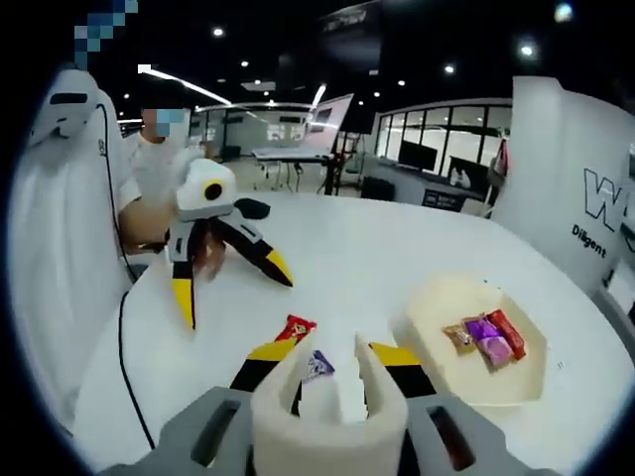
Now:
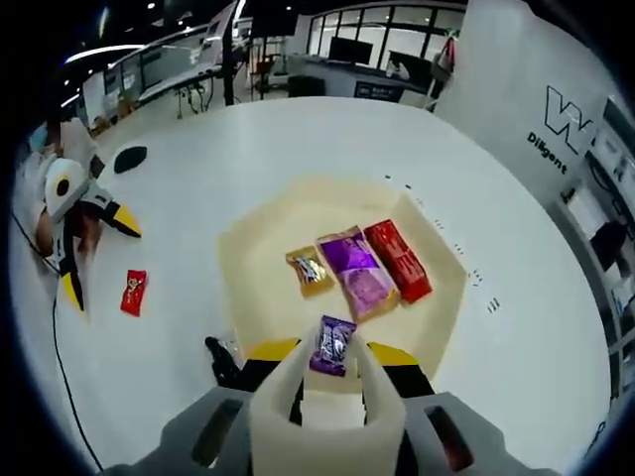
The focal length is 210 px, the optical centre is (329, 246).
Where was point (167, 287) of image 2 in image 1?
hidden
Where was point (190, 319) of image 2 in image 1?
hidden
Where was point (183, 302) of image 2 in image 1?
hidden
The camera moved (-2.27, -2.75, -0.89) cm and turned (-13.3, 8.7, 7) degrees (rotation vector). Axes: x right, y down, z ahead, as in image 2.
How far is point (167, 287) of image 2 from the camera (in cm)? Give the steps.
Same point in image 1: hidden, so can't triangulate
Depth ≈ 21.3 cm
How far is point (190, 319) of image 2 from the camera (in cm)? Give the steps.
Same point in image 1: hidden, so can't triangulate
Depth ≈ 19.0 cm
